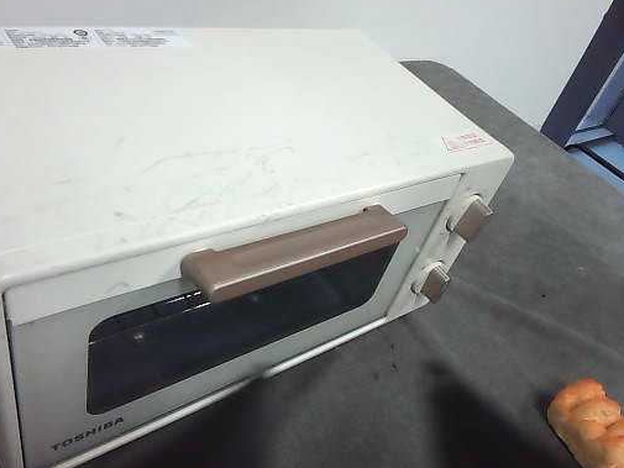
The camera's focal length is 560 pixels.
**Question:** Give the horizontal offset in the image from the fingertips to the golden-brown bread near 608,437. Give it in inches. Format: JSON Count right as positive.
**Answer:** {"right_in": 8.3}

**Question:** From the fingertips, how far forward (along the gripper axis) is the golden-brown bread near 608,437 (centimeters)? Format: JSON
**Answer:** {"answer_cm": 27.4}

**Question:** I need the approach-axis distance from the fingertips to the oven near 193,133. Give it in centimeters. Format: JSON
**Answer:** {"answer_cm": 22.1}

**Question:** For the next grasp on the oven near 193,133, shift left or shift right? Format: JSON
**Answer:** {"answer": "left"}

